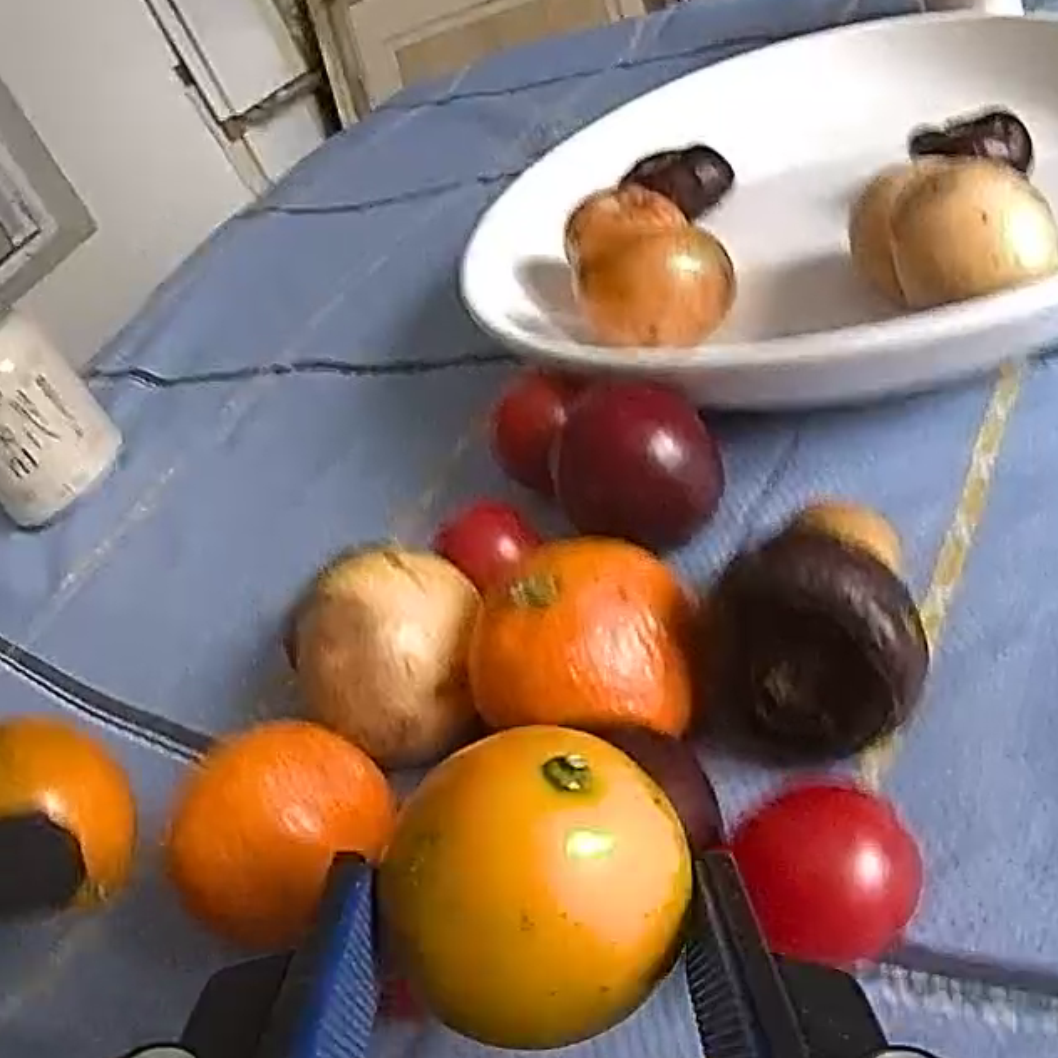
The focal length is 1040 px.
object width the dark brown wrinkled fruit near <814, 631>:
0.04 meters.
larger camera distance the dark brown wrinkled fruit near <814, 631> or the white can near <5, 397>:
The white can.
